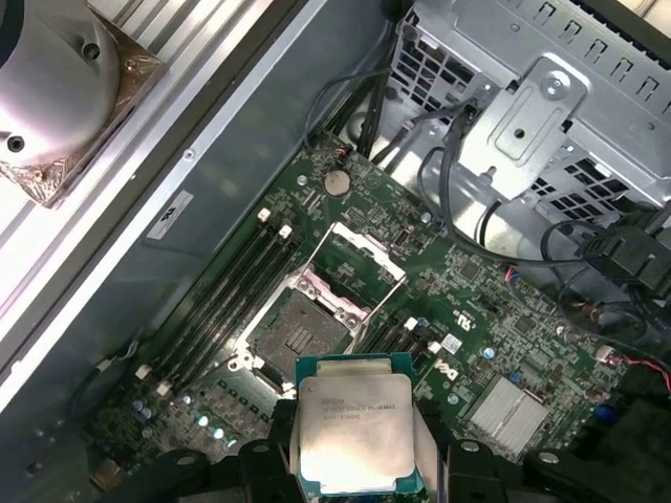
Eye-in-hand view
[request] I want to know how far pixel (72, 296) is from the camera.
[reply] Roughly 17.5 cm.
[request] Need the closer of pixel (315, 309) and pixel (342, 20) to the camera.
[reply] Pixel (342, 20).
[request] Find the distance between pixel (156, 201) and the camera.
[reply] Roughly 17.7 cm.
